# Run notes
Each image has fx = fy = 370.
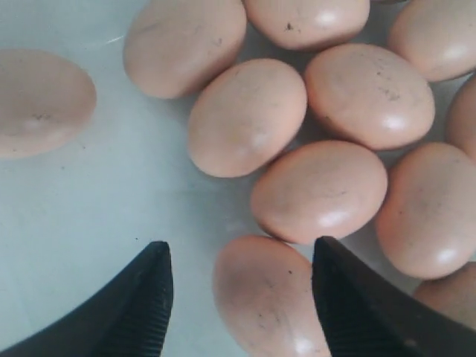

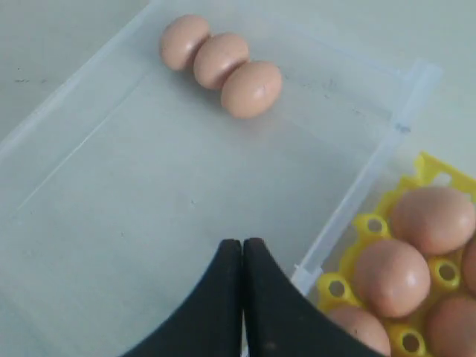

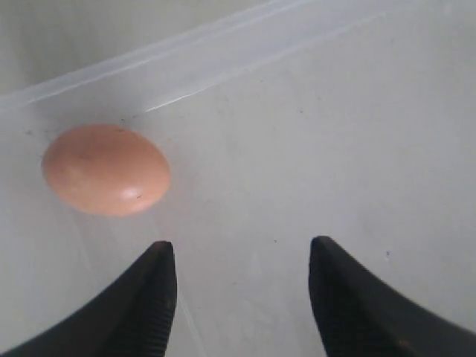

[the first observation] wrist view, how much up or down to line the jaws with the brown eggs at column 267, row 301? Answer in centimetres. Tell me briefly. Looks like 1.9 cm down.
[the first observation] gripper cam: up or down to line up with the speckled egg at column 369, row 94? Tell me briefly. Up, toward the speckled egg at column 369, row 94.
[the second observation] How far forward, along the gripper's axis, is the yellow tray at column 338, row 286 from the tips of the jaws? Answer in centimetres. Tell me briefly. Close to 9.4 cm.
